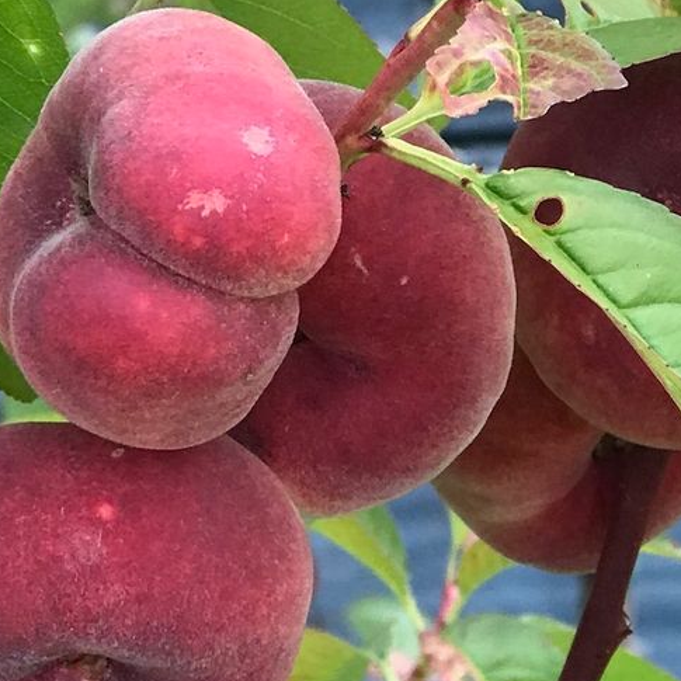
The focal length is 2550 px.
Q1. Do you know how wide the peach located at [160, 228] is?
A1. 5.7 cm

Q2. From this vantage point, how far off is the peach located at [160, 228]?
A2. 33.0 cm

